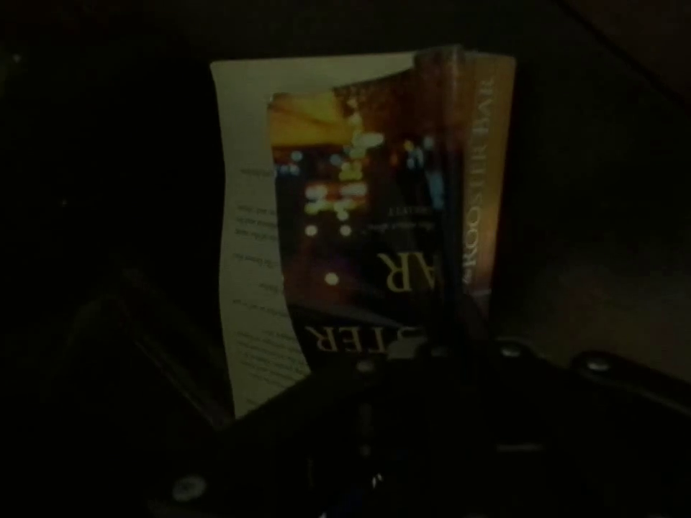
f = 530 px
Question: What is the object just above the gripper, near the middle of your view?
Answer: a book jacket or paperback

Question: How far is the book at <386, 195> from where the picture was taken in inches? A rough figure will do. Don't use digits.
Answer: Seven inches

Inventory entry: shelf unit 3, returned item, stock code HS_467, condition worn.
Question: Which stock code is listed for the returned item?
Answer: HS_467

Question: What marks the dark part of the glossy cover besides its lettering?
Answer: blurry glowing spots of light

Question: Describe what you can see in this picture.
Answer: In a very dark scene, an upside-down printed item with a glossy, curled cover lies on a dark surface above the black gripper.

